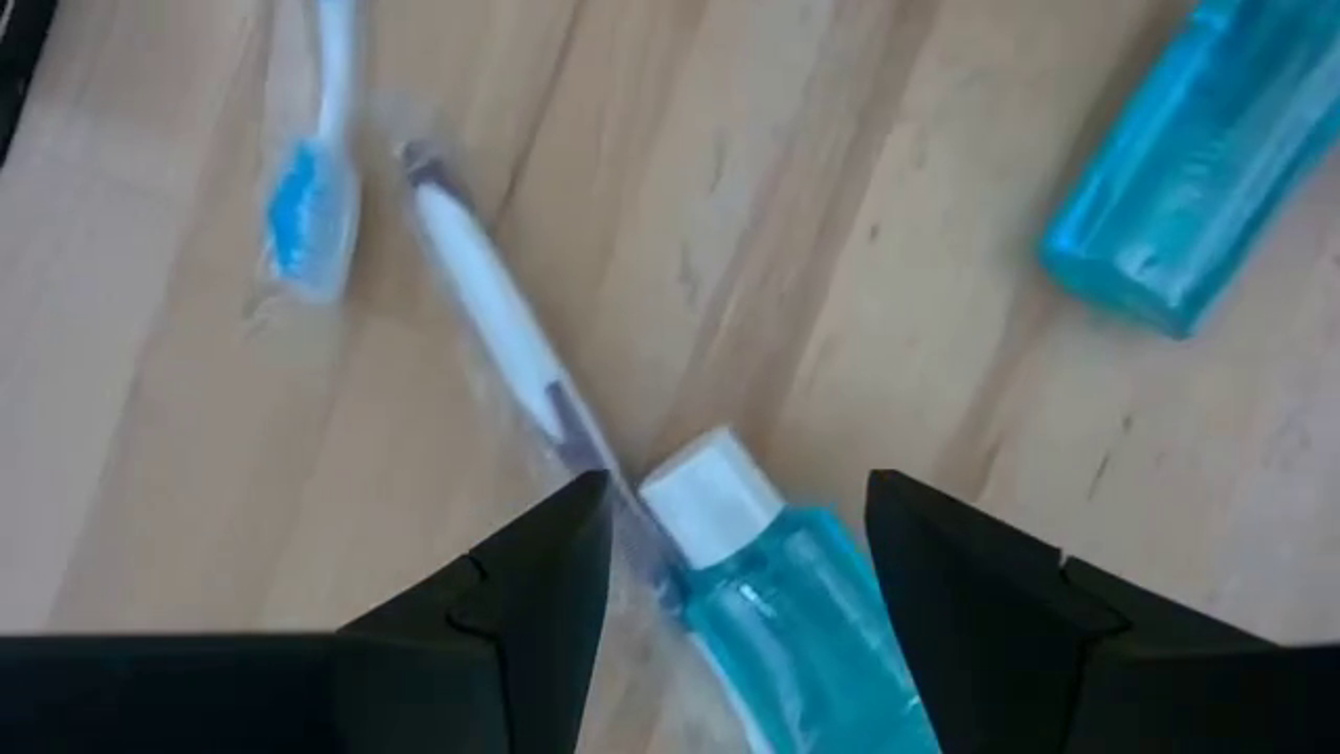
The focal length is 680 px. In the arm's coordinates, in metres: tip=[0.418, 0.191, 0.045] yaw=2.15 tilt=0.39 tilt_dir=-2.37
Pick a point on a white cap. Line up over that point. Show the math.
White cap: pixel (712, 493)
Going straight down, the gripper lands at: (737, 477)
Gap right in the picture ~ -0.005 m
Gap up in the picture ~ -0.003 m
Picture right, in the arm's axes = (cos(yaw), sin(yaw)) = (cos(2.15), sin(2.15)) = (-0.547, 0.837)
Picture up, in the arm's axes = (-sin(yaw), cos(yaw)) = (-0.837, -0.547)
Move = gap right * picture right + gap up * picture up = -0.005 * (-0.547, 0.837) + (-0.003) * (-0.837, -0.547) = (0.005, -0.003) m
Goal = tip + move = (0.418, 0.191) + (0.005, -0.003) = (0.423, 0.188) m
Length of the move = sqrt(0.005**2 + (-0.003)**2) = 0.006 m
Lined up before the move (within 0.02 m)? 0.006 < 0.02, so yes
